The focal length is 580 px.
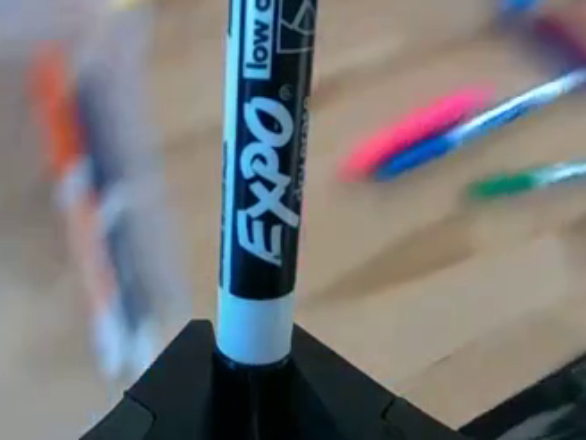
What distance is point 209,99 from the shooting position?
266 mm

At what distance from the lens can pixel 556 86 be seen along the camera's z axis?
0.360m

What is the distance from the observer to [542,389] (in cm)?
40.2

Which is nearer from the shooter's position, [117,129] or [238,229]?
[238,229]

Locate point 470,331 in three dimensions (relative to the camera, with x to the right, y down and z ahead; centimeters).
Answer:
(10.5, 6.8, 36.9)

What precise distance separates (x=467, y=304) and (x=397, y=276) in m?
0.057

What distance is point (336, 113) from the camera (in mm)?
300

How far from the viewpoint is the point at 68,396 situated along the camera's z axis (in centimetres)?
25.0

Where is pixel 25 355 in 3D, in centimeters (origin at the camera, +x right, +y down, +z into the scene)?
(-11.8, 5.9, 23.7)

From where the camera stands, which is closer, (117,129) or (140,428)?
(140,428)

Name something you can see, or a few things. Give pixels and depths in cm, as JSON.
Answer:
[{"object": "black-and-white Expo marker pen", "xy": [268, 138], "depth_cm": 7.5}]

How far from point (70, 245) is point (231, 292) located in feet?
0.604

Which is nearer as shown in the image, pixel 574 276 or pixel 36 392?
pixel 36 392

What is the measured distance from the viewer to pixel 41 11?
0.741 feet

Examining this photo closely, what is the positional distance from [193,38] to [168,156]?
5.3 cm

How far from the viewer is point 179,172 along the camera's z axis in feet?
0.866

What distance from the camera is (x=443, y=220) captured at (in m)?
0.344

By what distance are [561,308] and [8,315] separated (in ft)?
1.120
